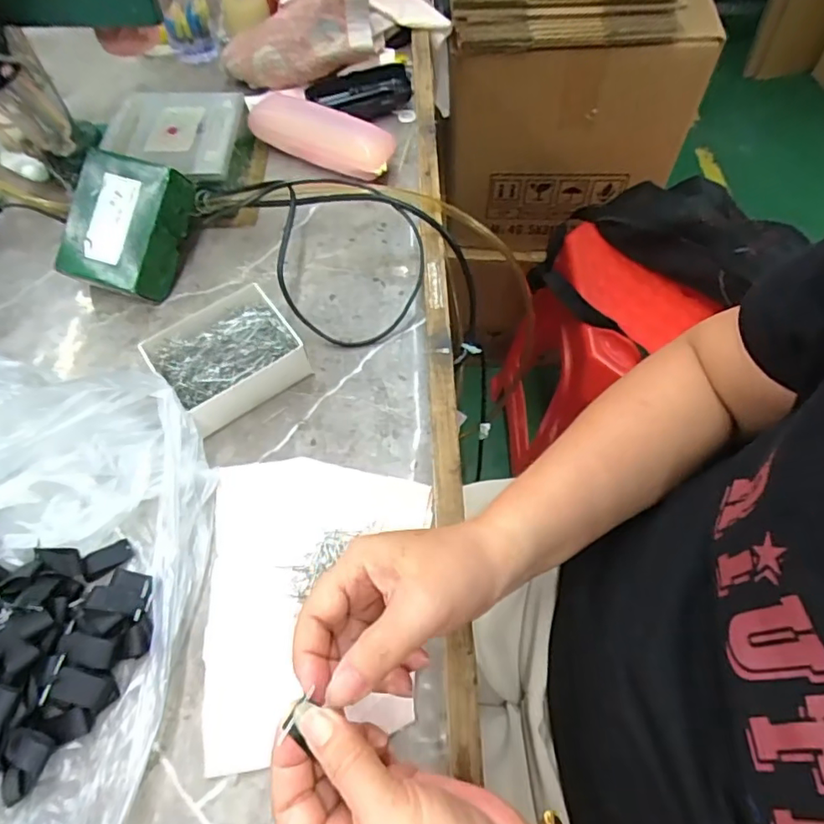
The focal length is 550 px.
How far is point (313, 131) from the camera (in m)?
0.526
